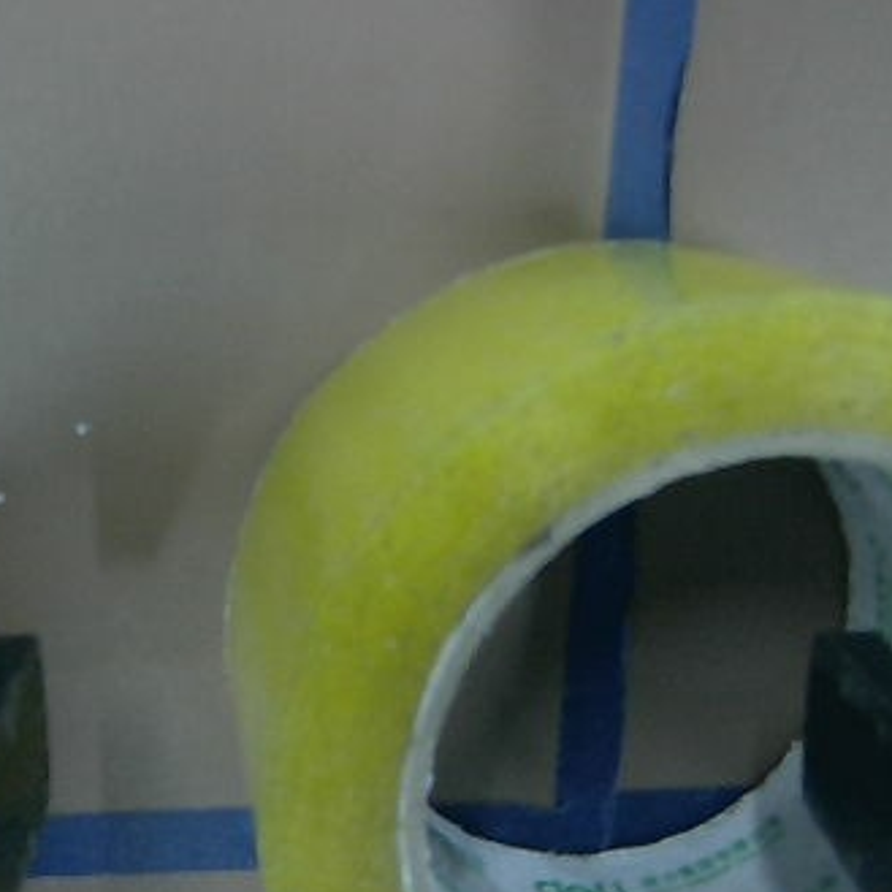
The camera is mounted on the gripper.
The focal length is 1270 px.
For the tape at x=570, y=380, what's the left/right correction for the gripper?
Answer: right 1.2cm
